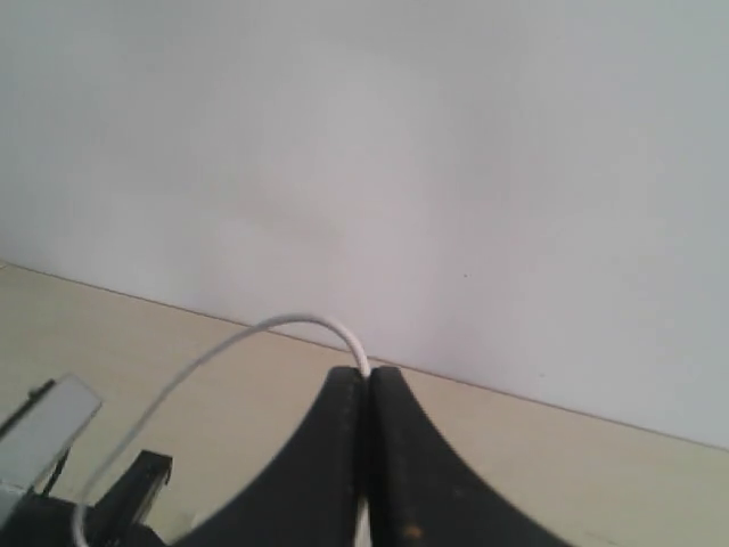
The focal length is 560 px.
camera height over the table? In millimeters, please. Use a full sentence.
The camera is 546 mm above the table.
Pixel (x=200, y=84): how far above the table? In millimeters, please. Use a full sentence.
Relative to the table, the height of pixel (x=200, y=84) is 352 mm.
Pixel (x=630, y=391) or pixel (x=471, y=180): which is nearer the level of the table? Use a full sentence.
The one that's lower is pixel (x=630, y=391).
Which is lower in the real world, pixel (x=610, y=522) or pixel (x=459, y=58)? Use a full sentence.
The one that's lower is pixel (x=610, y=522).
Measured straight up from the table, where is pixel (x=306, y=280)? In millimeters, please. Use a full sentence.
Measured up from the table, pixel (x=306, y=280) is at 112 mm.
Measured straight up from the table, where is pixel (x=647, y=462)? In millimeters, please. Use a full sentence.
Measured up from the table, pixel (x=647, y=462) is at 0 mm.
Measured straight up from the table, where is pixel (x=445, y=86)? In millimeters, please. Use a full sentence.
Measured up from the table, pixel (x=445, y=86) is at 369 mm.
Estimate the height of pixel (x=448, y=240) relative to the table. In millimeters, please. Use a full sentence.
Pixel (x=448, y=240) is 209 mm above the table.
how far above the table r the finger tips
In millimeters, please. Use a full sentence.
To bring its tips level with the table, the hand must descend 449 mm.
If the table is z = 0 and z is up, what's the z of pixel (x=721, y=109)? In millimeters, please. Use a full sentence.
Relative to the table, the height of pixel (x=721, y=109) is 367 mm.
